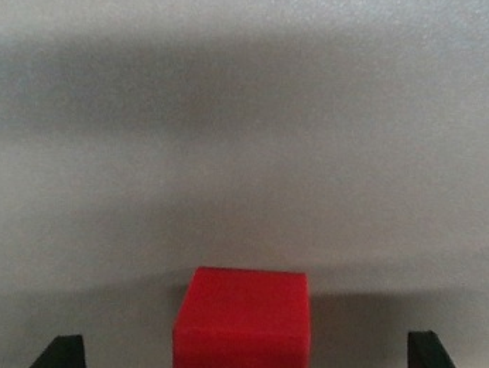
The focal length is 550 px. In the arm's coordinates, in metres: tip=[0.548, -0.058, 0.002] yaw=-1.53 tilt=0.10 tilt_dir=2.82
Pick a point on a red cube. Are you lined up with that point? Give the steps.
Red cube: pixel (239, 355)
Where the gripper would land: (247, 343)
Offset right in the picture ≈ 0.001 m
Offset up in the picture ≈ 0.014 m, ignoring height (the point only appears below the landing spot because of the viewpoint)
Picture right, in the arm's axes = (cos(yaw), sin(yaw)) = (cos(-1.53), sin(-1.53)) = (0.041, -0.999)
Picture up, in the arm's axes = (-sin(yaw), cos(yaw)) = (0.999, 0.041)
Move = offset right × picture right + offset up × picture up = 0.001 × (0.041, -0.999) + 0.014 × (0.999, 0.041) = (0.014, 0.000) m
New position = tip + move = (0.548, -0.058) + (0.014, 0.000) = (0.562, -0.058) m
Length of the move = √(0.014² + 0.000²) = 0.014 m
Lined up (within 0.02 m)? 0.014 < 0.02, so yes
